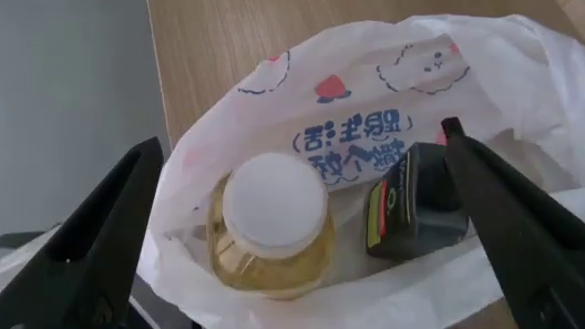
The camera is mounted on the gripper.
Q1. How far is the black pump bottle at <416, 199> located from the white cap at <269, 225>?
A1. 11.7 centimetres

Q2. Judging by depth only, is point <367, 302> nearer to the viewer than the white cap at <269, 225>? True or false?
A2. false

Q3. Of the bag at <386, 90> and point <411, 242>, which lies nearer to the camera?
A3. point <411, 242>

Q4. From the camera's point of view, is the black pump bottle at <416, 199> more than 40 centimetres away? True or false?
A4. false

Q5. Pick the nearer of point <294, 239> and point <11, 104>.
A5. point <294, 239>

Q6. between point <120, 12> and point <340, 33> which is further from camera
A6. point <120, 12>

